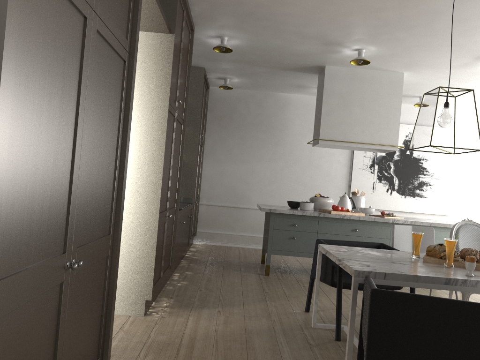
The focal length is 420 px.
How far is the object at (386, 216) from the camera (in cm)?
467.9
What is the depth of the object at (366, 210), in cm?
481.2
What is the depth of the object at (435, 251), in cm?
258.6
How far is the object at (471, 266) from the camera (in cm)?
217.4
